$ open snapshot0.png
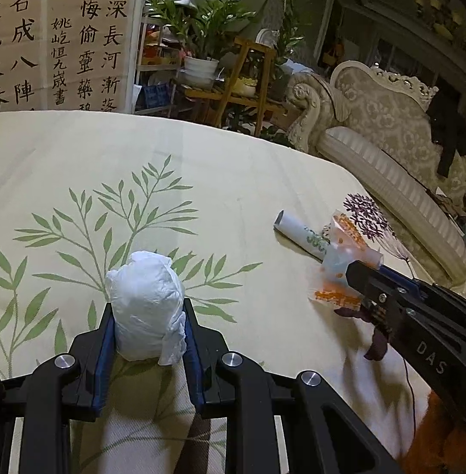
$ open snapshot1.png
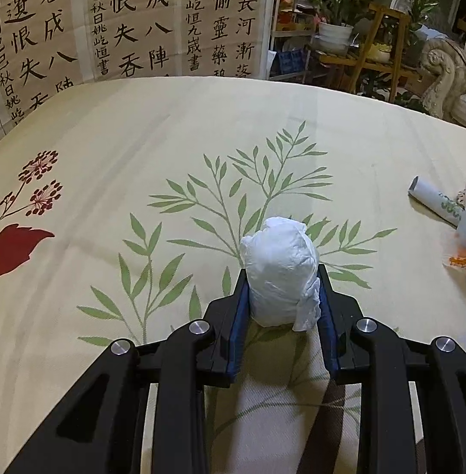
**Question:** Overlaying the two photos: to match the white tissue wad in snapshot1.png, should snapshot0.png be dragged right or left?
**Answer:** Right.

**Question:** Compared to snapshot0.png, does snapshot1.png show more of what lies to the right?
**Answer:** No.

